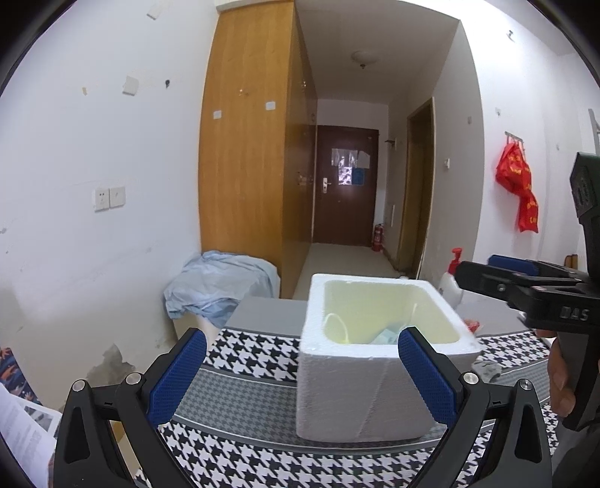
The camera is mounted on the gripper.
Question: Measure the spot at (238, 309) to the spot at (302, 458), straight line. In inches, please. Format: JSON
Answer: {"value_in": 15.1}

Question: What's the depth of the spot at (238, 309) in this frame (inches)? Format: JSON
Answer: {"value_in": 21.0}

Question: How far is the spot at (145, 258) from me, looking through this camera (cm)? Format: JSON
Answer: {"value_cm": 97.1}

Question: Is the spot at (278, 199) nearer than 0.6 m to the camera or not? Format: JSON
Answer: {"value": false}

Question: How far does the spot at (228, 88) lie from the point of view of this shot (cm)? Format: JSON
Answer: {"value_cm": 115.4}

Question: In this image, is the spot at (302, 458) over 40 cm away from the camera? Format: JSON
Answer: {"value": false}

